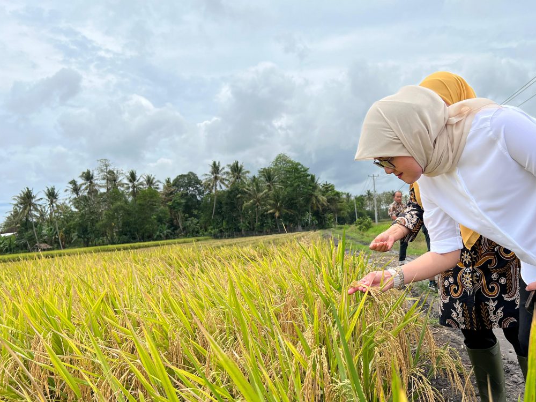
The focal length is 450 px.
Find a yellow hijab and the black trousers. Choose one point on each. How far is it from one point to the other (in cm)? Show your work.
Yellow hijab: at (450, 96), depth ≈ 134.7 cm
Black trousers: at (491, 339), depth ≈ 153.7 cm
Difference across the image ≈ 81.7 cm
Depth difference = 153.7 − 134.7 = 19.0 cm
Straight-line distance = √(difference across the image² + depth difference²) = √(81.7² + 19.0²) = 83.9 cm
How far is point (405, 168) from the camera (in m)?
1.105
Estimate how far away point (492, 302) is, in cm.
144.0
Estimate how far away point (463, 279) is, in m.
1.477
